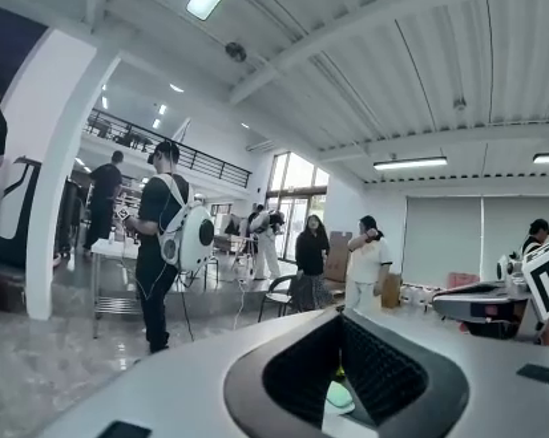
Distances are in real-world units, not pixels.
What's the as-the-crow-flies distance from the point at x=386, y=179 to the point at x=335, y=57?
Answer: 345 cm
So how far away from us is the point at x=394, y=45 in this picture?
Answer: 115 cm
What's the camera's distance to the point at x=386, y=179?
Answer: 417 cm
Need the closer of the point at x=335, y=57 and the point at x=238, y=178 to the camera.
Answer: the point at x=335, y=57
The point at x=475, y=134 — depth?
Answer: 155 cm
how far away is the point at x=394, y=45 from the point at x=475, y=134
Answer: 162 cm
